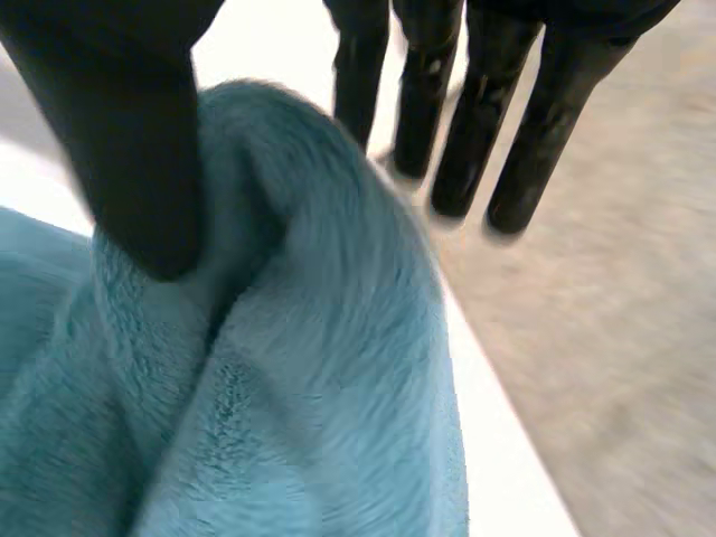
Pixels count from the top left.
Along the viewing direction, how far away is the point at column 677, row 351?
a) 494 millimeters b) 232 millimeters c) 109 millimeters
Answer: a)
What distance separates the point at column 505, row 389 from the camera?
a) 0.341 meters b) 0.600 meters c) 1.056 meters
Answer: b)
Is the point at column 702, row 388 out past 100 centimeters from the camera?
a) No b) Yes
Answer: a)
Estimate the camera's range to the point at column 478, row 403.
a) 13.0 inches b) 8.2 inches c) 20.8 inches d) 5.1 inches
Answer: c)
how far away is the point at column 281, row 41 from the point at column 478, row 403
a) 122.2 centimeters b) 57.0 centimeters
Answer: b)
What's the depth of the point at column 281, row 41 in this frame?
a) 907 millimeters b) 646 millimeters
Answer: b)
